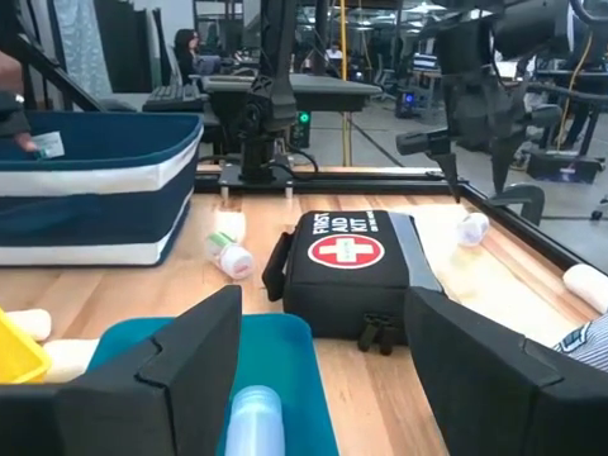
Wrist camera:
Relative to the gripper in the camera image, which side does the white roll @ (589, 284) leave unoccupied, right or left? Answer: left
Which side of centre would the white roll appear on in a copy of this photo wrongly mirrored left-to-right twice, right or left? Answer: right
